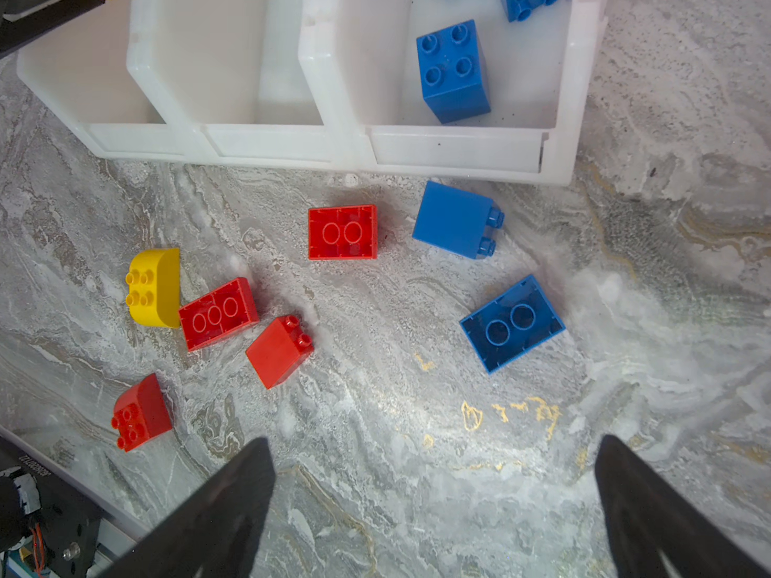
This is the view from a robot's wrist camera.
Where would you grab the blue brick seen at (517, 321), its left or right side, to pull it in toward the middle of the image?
left
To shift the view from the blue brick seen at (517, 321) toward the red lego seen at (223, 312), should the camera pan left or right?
left
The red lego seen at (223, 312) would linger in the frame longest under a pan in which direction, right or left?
left
